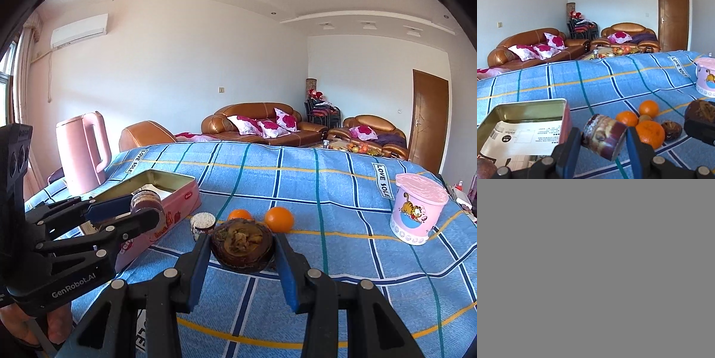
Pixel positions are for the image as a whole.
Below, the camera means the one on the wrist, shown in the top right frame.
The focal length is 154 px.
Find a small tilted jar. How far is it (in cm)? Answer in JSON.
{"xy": [604, 138], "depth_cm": 11.0}
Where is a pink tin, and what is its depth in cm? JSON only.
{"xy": [512, 122], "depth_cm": 26.5}
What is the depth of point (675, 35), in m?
3.671
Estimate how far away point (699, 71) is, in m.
0.339
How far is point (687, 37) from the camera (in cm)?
359.4
